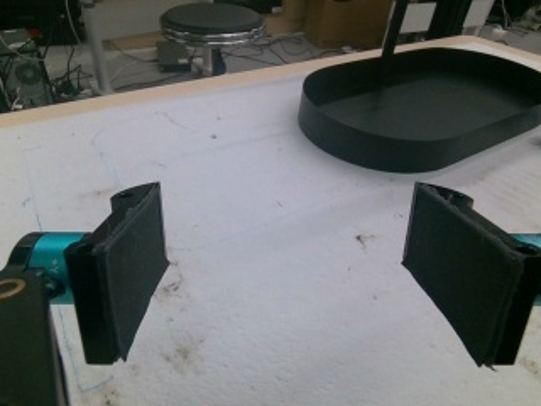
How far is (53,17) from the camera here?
205.2 cm

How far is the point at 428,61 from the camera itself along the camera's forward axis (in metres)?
0.48

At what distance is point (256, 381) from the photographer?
0.16 metres

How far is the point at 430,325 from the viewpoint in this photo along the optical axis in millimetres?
193

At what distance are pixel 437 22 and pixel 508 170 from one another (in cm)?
168.3

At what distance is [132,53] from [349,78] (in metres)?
2.25

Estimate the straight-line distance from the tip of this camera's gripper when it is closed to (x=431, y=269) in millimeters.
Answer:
42

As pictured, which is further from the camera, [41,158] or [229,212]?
[41,158]

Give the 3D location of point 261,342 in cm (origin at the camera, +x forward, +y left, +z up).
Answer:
(17.7, 0.5, -6.7)

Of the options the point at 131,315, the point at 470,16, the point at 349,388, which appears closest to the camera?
the point at 131,315

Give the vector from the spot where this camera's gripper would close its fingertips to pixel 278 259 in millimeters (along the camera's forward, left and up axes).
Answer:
(106, 0, -26)

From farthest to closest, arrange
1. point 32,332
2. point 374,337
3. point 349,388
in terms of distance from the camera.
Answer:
point 374,337 > point 349,388 > point 32,332

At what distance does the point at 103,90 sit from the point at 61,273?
6.119 ft

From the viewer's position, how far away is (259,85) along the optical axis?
434 mm

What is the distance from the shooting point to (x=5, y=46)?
133.0 cm

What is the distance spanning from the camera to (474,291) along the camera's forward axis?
0.08m

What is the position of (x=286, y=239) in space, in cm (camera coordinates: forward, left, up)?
(23.5, -1.0, -2.3)

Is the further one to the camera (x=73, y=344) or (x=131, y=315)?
(x=73, y=344)

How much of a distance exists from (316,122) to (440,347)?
0.20m

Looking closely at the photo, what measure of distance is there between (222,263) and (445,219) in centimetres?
14.5

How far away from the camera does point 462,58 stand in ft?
1.55

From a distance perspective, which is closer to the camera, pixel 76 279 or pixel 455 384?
pixel 76 279

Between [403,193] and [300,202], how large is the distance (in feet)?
0.27

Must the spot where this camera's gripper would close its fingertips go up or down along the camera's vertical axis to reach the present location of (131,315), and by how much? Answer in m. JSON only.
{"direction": "down", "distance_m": 0.018}

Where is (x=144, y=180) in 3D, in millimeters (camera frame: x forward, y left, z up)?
(270, 94, 17)

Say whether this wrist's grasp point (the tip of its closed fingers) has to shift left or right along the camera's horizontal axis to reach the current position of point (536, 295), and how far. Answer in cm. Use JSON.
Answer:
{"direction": "right", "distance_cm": 4.7}

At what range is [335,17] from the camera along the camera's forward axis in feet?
8.37
